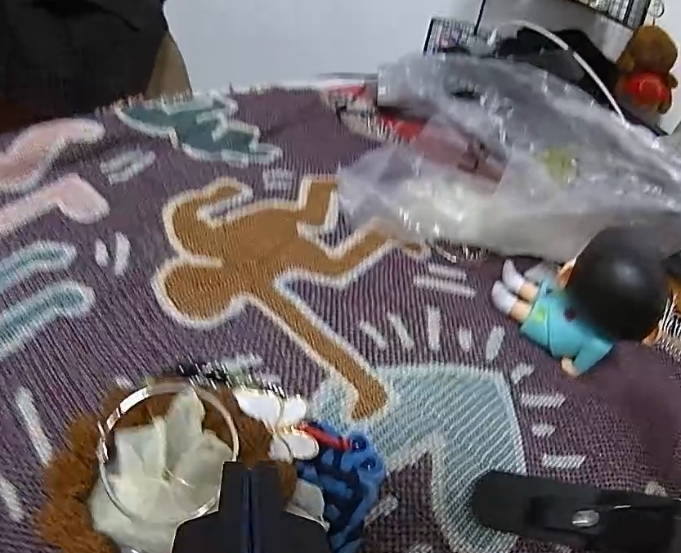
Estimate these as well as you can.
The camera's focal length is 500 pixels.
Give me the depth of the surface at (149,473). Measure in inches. approx. 5.7 in
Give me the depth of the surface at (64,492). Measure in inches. approx. 5.5 in
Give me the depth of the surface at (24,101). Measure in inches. approx. 17.3 in
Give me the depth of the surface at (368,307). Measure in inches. approx. 10.9 in
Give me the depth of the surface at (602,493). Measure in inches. approx. 5.0 in
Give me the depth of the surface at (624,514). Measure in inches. approx. 4.4 in
